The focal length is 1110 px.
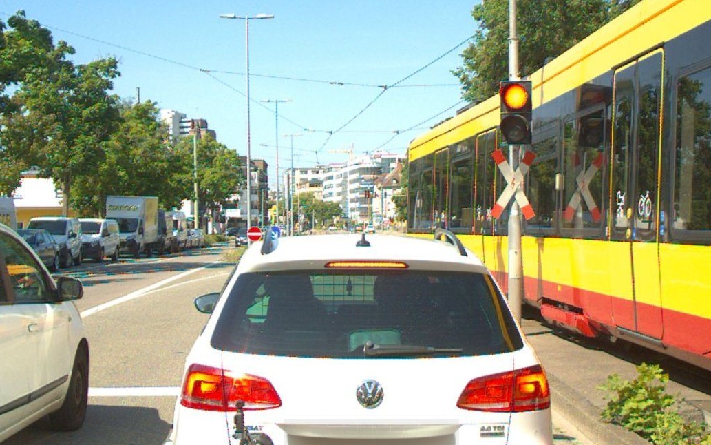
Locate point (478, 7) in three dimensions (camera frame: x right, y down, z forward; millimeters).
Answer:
(6657, -11139, 60507)

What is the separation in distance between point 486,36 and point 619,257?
50761mm

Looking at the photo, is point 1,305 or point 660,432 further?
point 660,432

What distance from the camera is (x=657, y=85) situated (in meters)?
9.59

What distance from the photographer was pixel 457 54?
196ft

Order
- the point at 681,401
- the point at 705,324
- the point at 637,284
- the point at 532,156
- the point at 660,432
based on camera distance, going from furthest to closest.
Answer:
the point at 532,156 → the point at 637,284 → the point at 705,324 → the point at 681,401 → the point at 660,432

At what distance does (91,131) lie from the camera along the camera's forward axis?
182 ft

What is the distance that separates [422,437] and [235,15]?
4564cm

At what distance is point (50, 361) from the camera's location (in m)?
7.28

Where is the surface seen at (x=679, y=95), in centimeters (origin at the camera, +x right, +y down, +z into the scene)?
(273, -102, 939)

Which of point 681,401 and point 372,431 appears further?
point 681,401

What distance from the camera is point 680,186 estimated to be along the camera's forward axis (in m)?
9.45

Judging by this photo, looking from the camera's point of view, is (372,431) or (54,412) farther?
(54,412)

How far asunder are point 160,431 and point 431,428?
411 centimetres

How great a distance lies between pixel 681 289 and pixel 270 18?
1636 inches

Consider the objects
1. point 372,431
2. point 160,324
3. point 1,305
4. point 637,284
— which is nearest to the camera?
point 372,431

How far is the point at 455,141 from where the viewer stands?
20666 millimetres

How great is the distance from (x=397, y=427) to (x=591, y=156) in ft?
32.1

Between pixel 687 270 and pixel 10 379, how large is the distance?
5155 millimetres

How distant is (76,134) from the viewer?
5432cm

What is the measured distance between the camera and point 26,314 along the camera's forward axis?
683 centimetres

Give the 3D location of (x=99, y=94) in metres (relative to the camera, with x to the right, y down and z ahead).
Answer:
(-12.89, -6.15, 55.77)

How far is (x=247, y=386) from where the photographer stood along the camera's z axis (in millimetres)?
4667
